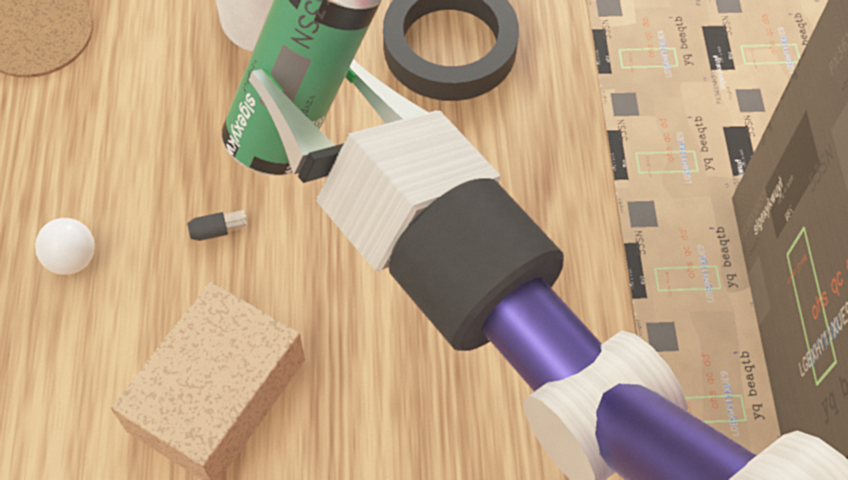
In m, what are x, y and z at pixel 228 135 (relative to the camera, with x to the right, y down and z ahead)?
(-0.114, -0.061, 0.662)

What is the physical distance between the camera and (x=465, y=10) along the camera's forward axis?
0.933 meters

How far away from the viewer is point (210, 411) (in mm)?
717

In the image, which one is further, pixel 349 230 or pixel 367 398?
pixel 367 398

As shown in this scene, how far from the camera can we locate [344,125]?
0.880 m

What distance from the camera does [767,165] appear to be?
4.872 ft

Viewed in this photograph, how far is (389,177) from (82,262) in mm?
322

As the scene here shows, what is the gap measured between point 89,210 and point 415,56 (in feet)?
0.895

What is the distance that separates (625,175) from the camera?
1660 millimetres

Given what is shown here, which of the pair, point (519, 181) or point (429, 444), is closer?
point (429, 444)

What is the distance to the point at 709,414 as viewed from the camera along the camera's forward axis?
58.44 inches

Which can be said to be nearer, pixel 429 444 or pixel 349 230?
pixel 349 230

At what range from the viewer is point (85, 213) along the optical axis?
0.840m

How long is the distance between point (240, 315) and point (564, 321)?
0.891 ft

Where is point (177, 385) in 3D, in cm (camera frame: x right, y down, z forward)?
(-15.7, 9.3, 72.5)

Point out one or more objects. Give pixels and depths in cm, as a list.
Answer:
- plug [216,225]: 82.1 cm

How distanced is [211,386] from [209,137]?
0.229 meters

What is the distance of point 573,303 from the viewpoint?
31.85 inches
